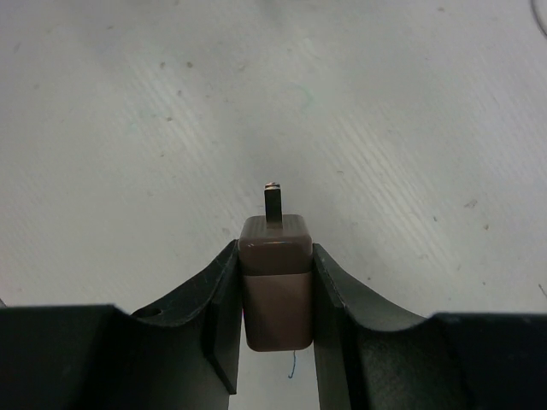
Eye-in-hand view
[request] What's the biggest dimension of the brown plug?
A: 209 millimeters B: 116 millimeters C: 64 millimeters D: 379 millimeters
[reply] C
[request] Ignore everything else; how wide is the brown plug?
A: 14 millimeters B: 24 millimeters
[reply] B
[request] I want to know how far the brown plug is from the camera.
A: 116 millimeters B: 66 millimeters C: 38 millimeters
[reply] A
